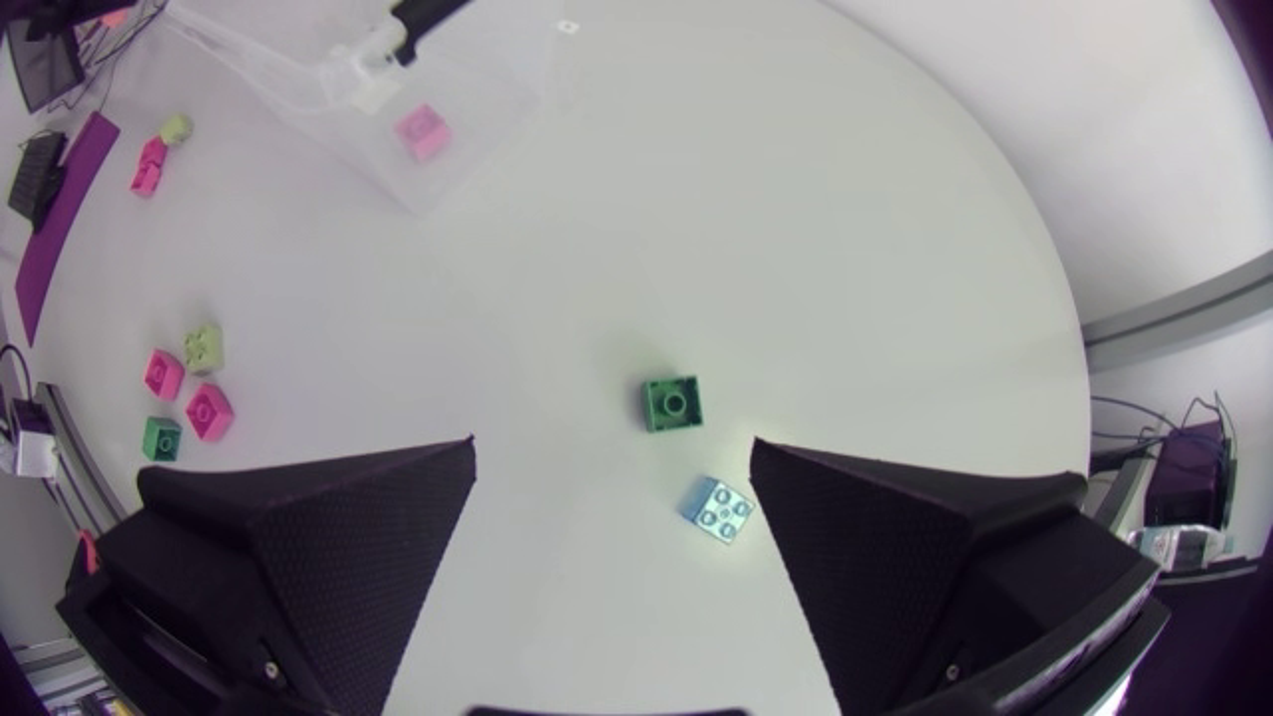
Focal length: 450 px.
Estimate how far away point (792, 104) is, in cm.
36.0
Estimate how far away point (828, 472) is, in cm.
7.2
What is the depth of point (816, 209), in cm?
33.6
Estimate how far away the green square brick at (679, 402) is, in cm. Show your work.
Actual size: about 3.3 cm
Endpoints: (645, 407), (698, 400)
Size in the image = sqrt((698 - 645)^2 + (407 - 400)^2) = 53 px
Distance = focal length * actual size / size in the image = 450 * 3.3 / 53 = 28.0 cm
